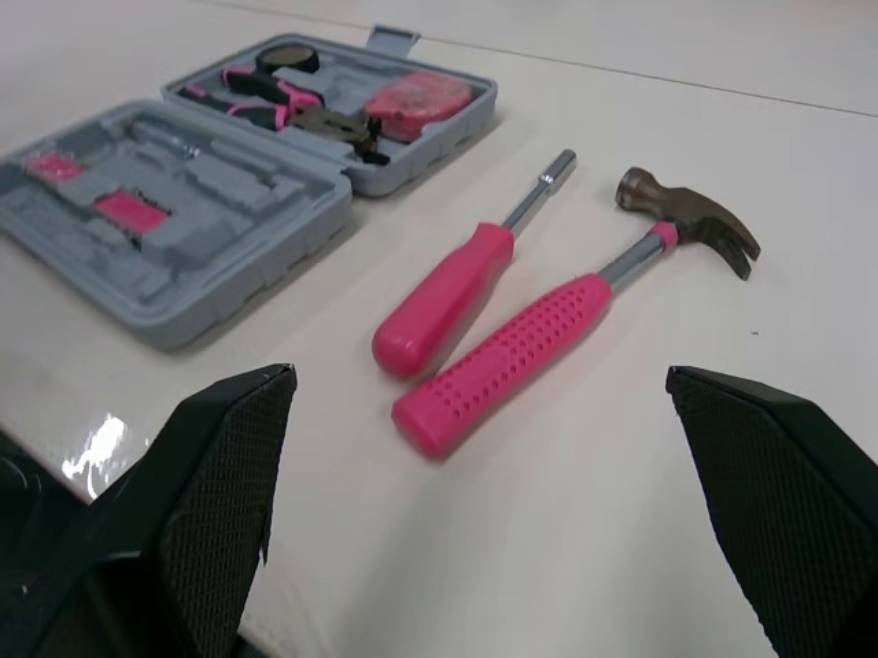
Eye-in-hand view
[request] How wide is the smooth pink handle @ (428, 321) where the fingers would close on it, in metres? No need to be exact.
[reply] Around 0.02 m, I'd say.
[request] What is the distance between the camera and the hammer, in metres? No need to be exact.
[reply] I'd say 0.18 m.
